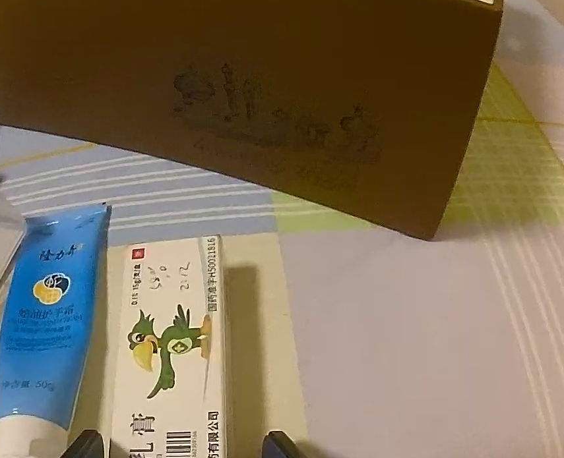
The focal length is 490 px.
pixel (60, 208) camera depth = 0.24m.
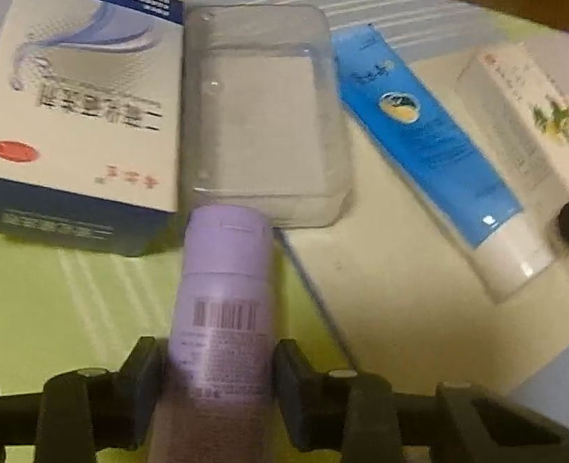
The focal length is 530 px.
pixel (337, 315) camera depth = 0.18m.
